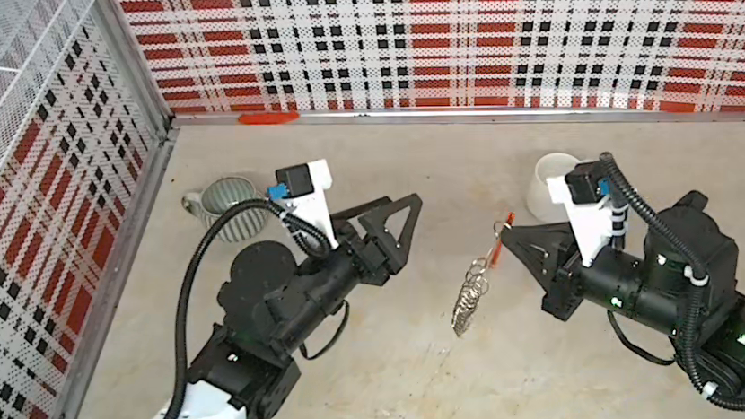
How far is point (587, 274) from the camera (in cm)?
62.0
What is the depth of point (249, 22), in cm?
113.7
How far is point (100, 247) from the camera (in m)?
1.071
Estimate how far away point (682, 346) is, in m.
0.556
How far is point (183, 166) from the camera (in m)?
1.193
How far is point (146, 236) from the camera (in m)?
1.089
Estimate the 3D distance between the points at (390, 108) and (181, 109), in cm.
40.5
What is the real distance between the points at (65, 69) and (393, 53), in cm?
52.9
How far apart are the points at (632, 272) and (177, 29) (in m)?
0.903
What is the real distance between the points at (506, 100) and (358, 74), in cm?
29.2
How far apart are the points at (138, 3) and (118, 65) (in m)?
0.117
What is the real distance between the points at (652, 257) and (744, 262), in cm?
57.1
